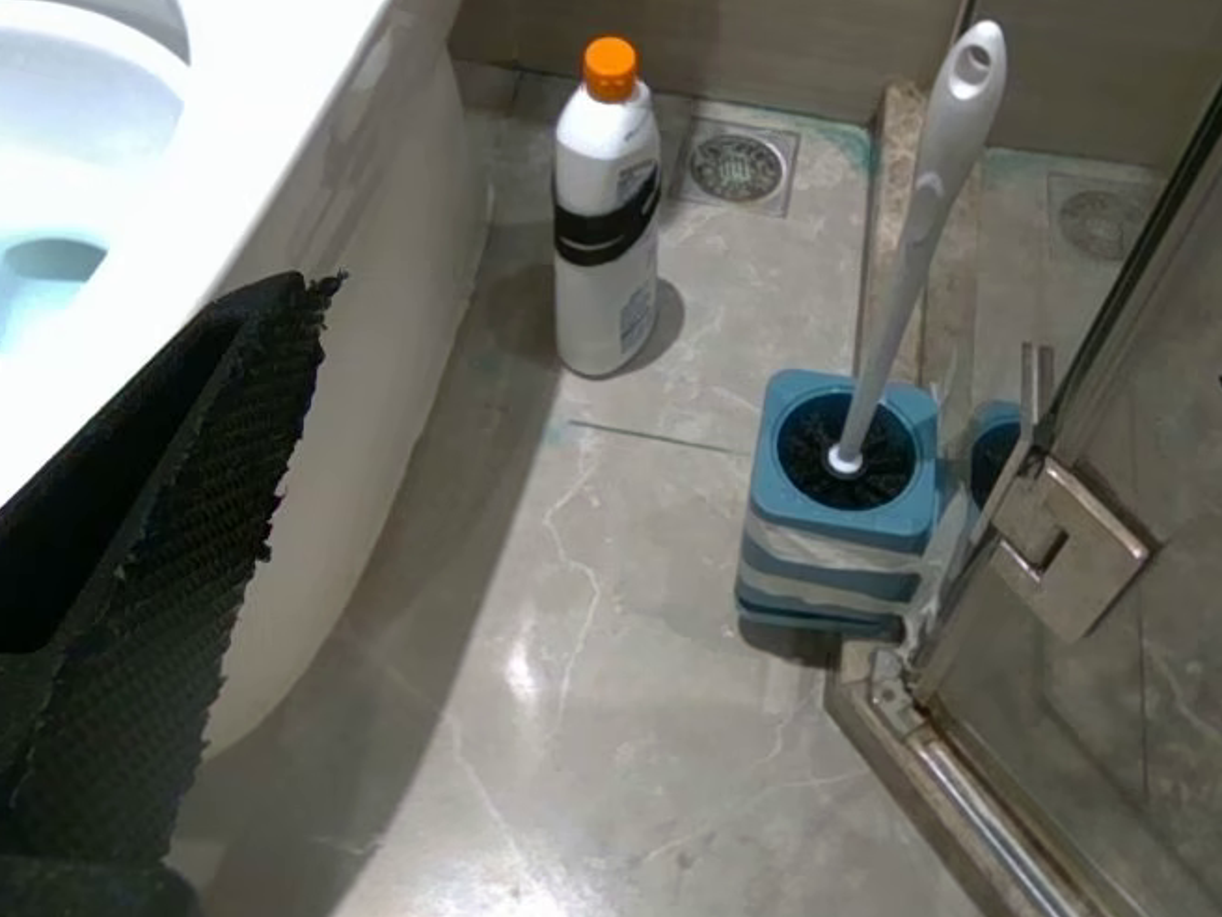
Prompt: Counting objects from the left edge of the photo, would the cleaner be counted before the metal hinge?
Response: Yes.

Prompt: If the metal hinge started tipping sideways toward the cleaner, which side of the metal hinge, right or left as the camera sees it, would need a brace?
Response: Left.

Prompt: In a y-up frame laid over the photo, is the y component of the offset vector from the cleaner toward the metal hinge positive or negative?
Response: Negative.

